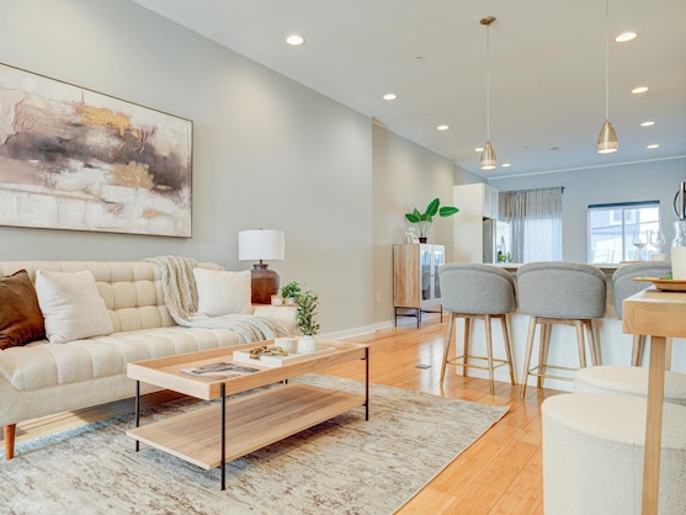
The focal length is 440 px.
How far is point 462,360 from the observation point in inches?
147

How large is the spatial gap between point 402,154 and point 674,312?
6.41 meters

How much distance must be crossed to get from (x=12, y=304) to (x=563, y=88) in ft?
18.1

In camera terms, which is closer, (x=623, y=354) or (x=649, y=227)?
(x=623, y=354)

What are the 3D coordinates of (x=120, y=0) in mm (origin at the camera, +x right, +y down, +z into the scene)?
(-1682, -1940, 3333)

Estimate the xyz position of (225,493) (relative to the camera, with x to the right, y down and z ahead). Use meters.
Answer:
(-0.46, 0.93, 1.74)

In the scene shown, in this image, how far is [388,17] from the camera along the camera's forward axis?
3623 mm

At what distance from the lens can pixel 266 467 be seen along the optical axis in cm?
197

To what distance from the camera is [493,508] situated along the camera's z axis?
1642 millimetres

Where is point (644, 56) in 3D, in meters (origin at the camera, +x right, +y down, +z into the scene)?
(2.95, -1.97, 4.22)

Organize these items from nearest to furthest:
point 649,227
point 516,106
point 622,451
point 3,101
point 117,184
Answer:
point 622,451 < point 3,101 < point 117,184 < point 516,106 < point 649,227

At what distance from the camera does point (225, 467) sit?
1.94 m

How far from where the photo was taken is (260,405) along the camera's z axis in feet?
7.98

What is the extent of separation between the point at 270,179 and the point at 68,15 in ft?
6.74

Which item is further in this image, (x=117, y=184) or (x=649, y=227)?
(x=649, y=227)

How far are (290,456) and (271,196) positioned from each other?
9.67 ft

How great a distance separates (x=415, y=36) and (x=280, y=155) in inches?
69.2

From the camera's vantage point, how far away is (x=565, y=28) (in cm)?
374

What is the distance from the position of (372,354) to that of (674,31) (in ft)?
13.2

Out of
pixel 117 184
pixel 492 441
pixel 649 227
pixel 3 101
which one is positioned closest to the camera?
pixel 492 441

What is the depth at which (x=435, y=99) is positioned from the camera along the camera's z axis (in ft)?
17.8

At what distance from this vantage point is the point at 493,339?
3492 mm
